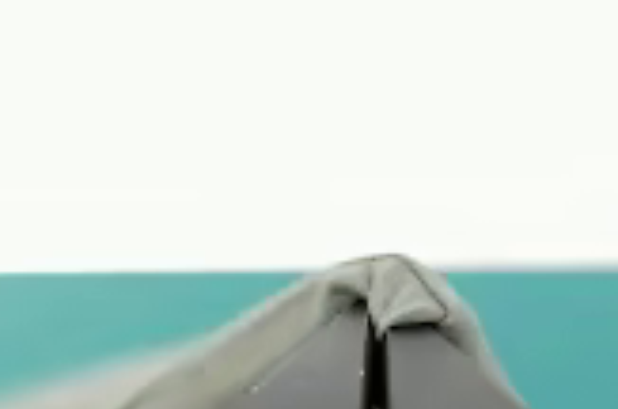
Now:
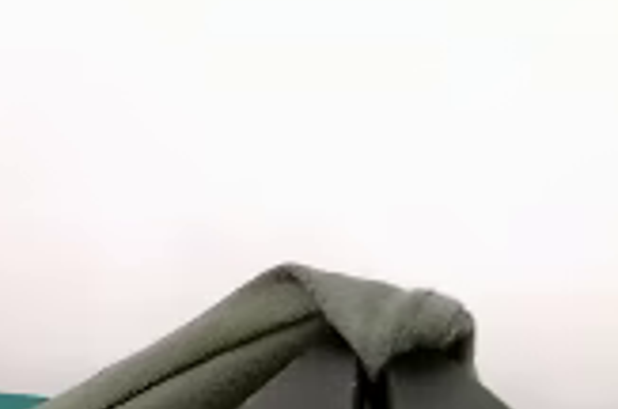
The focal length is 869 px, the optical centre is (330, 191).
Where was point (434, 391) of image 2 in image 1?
on the gripper
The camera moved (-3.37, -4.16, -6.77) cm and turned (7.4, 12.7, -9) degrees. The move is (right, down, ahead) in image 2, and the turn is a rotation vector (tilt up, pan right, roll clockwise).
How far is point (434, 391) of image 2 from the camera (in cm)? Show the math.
Same point in image 1: it moves with the camera, so can't triangulate
Estimated depth ≈ 13.0 cm
